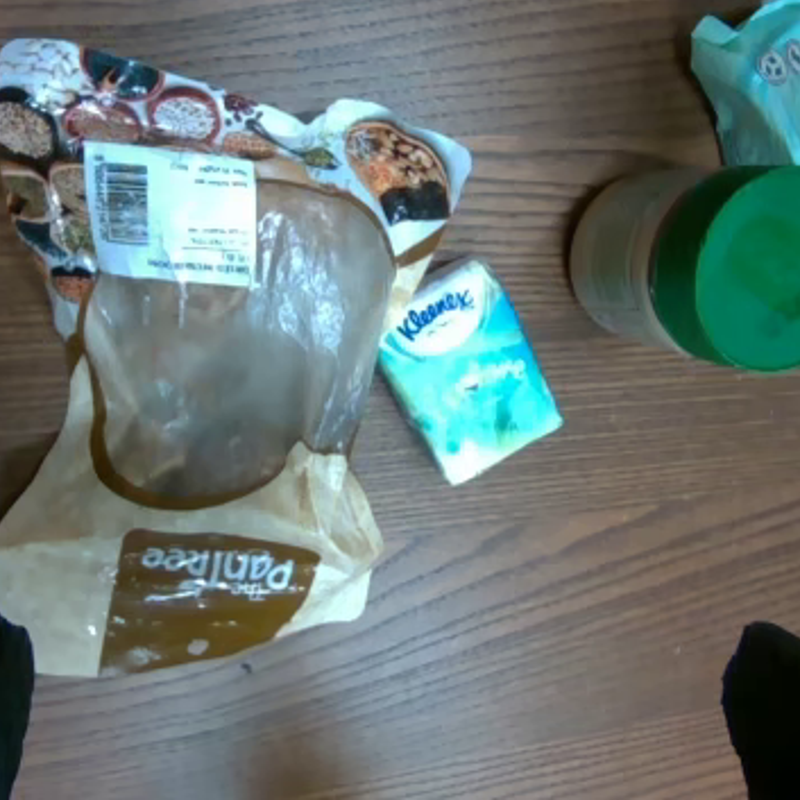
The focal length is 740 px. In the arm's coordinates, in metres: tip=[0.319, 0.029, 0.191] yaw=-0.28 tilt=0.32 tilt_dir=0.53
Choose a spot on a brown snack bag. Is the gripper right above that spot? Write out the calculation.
Brown snack bag: pixel (230, 225)
Going straight down, the gripper lands at: (264, 387)
Gap right in the picture ≈ -0.010 m
Gap up in the picture ≈ 0.053 m
Picture right, in the arm's axes = (cos(yaw), sin(yaw)) = (cos(-0.28), sin(-0.28)) = (0.961, -0.276)
Picture up, in the arm's axes = (-sin(yaw), cos(yaw)) = (0.276, 0.961)
Move = gap right × picture right + gap up × picture up = -0.010 × (0.961, -0.276) + 0.053 × (0.276, 0.961) = (0.005, 0.054) m
Goal = tip + move = (0.319, 0.029) + (0.005, 0.054) = (0.324, 0.083) m
Length of the move = √(0.005² + 0.054²) = 0.054 m
Lined up (within 0.02 m)? 0.054 ≥ 0.02, so no
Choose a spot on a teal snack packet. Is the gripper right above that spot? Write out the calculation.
Teal snack packet: pixel (780, 66)
Going straight down, the gripper lands at: (264, 387)
Gap right in the picture ≈ 0.199 m
Gap up in the picture ≈ 0.114 m
Picture right, in the arm's axes = (cos(yaw), sin(yaw)) = (cos(-0.28), sin(-0.28)) = (0.961, -0.276)
Picture up, in the arm's axes = (-sin(yaw), cos(yaw)) = (0.276, 0.961)
Move = gap right × picture right + gap up × picture up = 0.199 × (0.961, -0.276) + 0.114 × (0.276, 0.961) = (0.223, 0.055) m
Goal = tip + move = (0.319, 0.029) + (0.223, 0.055) = (0.542, 0.084) m
Length of the move = √(0.223² + 0.055²) = 0.230 m
Lined up (within 0.02 m)? 0.230 ≥ 0.02, so no
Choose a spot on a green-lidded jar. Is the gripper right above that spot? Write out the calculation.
Green-lidded jar: pixel (719, 257)
Going straight down, the gripper lands at: (264, 387)
Gap right in the picture ≈ 0.138 m
Gap up in the picture ≈ 0.045 m
Picture right, in the arm's axes = (cos(yaw), sin(yaw)) = (cos(-0.28), sin(-0.28)) = (0.961, -0.276)
Picture up, in the arm's axes = (-sin(yaw), cos(yaw)) = (0.276, 0.961)
Move = gap right × picture right + gap up × picture up = 0.138 × (0.961, -0.276) + 0.045 × (0.276, 0.961) = (0.145, 0.005) m
Goal = tip + move = (0.319, 0.029) + (0.145, 0.005) = (0.464, 0.034) m
Length of the move = √(0.145² + 0.005²) = 0.145 m
Lined up (within 0.02 m)? 0.145 ≥ 0.02, so no
